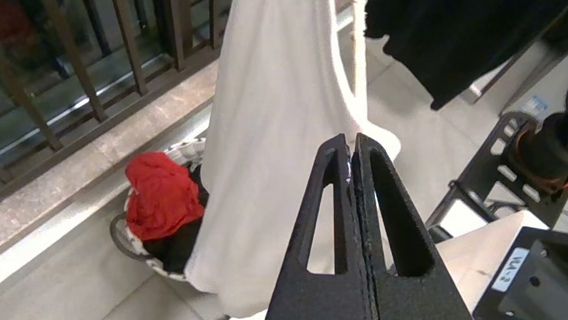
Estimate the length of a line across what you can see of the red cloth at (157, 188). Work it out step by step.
Actual size ≈ 20.3 cm
Edges: (147, 152), (171, 235)
Size in pixels = √((171 − 147)² + (235 − 152)²) = 86 px
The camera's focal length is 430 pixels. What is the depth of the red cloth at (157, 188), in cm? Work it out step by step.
Depth = focal length × actual size ÷ size in pixels = 430 × 20.3 ÷ 86 = 101.5 cm
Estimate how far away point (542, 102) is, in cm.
161.1
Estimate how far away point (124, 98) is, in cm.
110.8
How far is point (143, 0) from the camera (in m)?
0.97
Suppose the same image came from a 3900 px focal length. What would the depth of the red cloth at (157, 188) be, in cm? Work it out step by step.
Depth = focal length × actual size ÷ size in pixels = 3900 × 20.3 ÷ 86 = 920.6 cm
